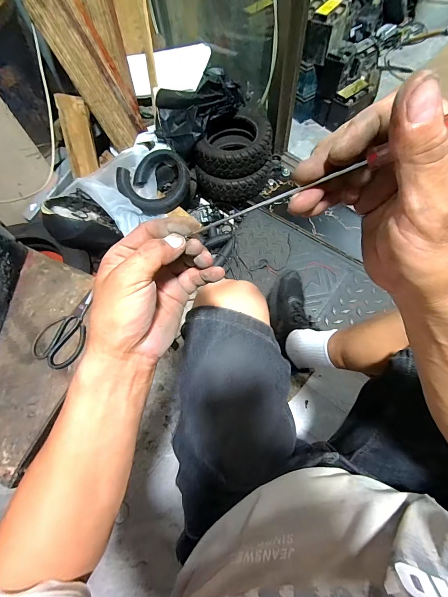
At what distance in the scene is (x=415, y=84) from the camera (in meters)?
0.13

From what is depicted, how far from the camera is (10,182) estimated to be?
940 mm

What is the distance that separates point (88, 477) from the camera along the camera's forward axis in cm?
26.7

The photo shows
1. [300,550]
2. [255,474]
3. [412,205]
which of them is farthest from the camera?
[255,474]

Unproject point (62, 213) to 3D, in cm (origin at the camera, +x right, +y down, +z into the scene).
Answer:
(-51.8, -27.2, 96.3)

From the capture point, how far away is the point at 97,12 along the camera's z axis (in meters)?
0.90

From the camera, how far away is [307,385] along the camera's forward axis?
2.736 feet

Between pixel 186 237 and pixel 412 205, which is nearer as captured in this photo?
pixel 412 205

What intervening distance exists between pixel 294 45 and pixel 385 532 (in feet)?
3.54

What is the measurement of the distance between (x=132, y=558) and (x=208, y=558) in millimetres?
497

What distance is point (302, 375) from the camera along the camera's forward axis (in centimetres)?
82.0

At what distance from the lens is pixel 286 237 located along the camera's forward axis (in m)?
0.98

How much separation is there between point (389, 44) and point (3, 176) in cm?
175.2

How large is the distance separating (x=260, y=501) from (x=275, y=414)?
4.16 inches

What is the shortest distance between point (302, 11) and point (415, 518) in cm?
106.4

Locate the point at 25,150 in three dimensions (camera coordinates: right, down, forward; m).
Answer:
(-0.607, -0.452, 0.921)

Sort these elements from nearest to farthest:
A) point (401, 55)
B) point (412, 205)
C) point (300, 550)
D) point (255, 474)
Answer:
1. point (412, 205)
2. point (300, 550)
3. point (255, 474)
4. point (401, 55)

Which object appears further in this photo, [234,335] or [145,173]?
[145,173]

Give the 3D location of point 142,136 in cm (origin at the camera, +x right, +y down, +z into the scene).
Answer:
(-26.9, -53.3, 99.3)

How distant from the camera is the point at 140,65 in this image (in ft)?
3.63

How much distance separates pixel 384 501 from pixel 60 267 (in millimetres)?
653

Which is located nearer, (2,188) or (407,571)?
(407,571)

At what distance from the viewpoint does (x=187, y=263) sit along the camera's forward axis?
0.31 metres
